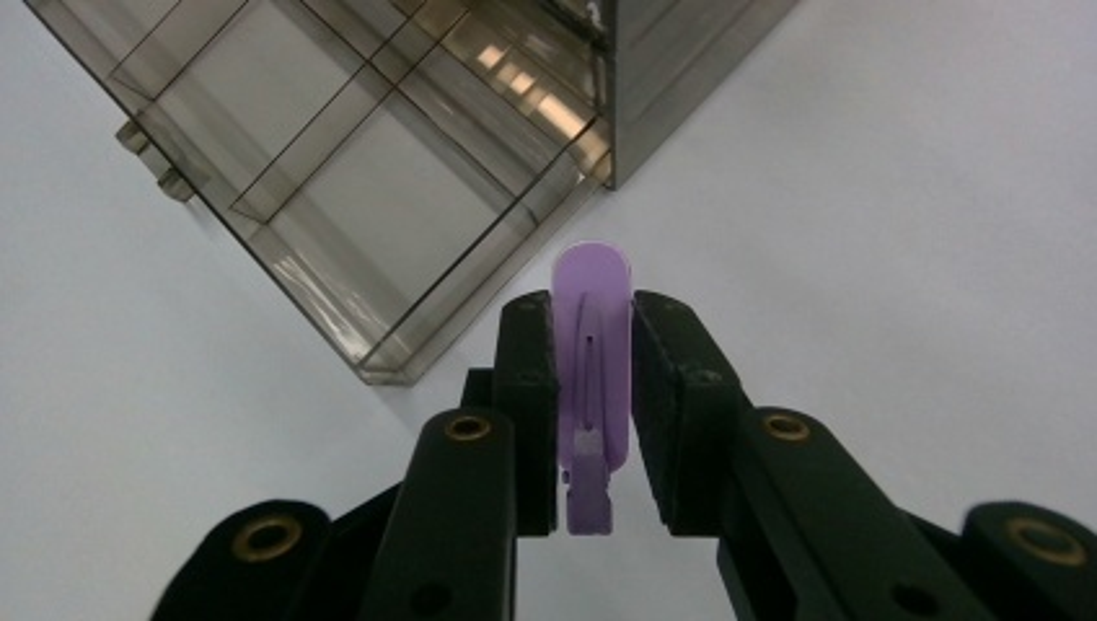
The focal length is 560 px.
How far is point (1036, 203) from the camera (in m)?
0.163
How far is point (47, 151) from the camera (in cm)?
21.1
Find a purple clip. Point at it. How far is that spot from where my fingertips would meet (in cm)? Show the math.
Where the fingertips would meet: pixel (592, 343), depth ≈ 11.2 cm
Purple clip: pixel (591, 283), depth ≈ 9.0 cm
Forward = object depth - fingertip depth = 9.0 - 11.2 = -2.2 cm
Right of the fingertips ≈ -0.2 cm
Down from the fingertips ≈ -1.1 cm
Total distance = √(forward² + right² + down²) = √((-2.2)² + (-0.2)² + (-1.1)²) = 2.5 cm
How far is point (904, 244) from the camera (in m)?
0.166
